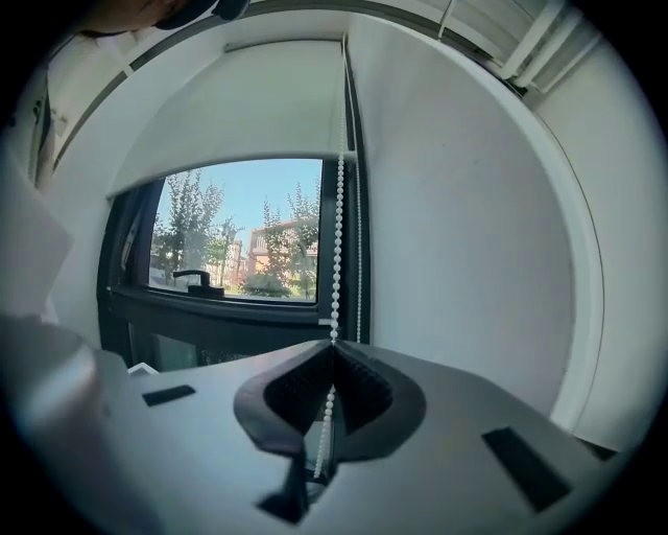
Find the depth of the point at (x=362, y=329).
8.9 inches

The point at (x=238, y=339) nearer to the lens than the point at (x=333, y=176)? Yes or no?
yes

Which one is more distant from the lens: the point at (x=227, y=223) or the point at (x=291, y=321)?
the point at (x=227, y=223)

